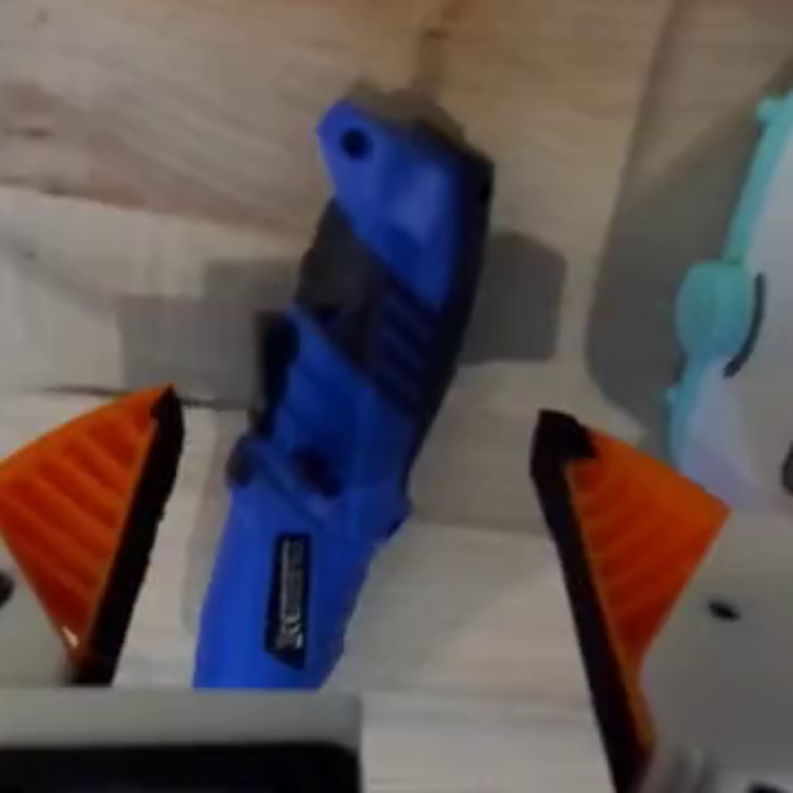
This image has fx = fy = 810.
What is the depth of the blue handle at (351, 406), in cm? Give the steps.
Physical span ~ 4.5 cm
Edges: (264, 384), (428, 427)
Apparent span = sqrt((428 - 264)**2 + (427 - 384)**2) = 170 px
Distance from the camera = focal length * physical span / apparent span = 810 * 4.5 / 170 = 21.4 cm
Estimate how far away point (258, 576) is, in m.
0.233
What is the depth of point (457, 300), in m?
0.200
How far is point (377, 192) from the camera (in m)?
0.184
